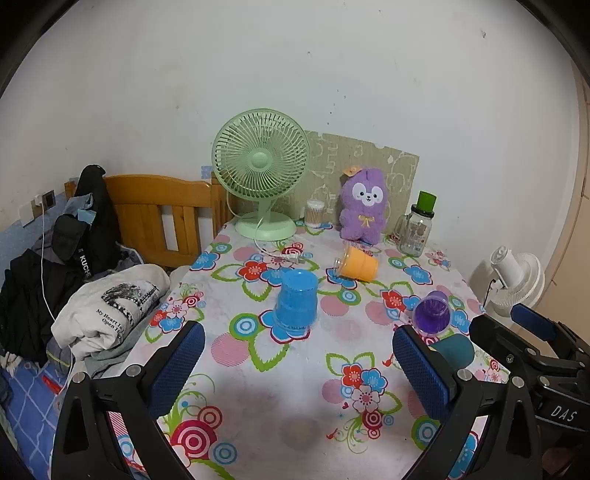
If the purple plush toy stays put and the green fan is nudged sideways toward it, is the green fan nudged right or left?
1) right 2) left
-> 1
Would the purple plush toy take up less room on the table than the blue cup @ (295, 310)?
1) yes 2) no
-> 2
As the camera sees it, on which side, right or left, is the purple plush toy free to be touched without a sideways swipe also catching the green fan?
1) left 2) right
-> 2
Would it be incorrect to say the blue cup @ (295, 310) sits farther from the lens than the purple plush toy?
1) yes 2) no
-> 1
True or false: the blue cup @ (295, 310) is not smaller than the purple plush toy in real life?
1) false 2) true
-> 1
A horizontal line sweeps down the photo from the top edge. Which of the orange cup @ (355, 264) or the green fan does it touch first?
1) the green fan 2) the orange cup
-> 1
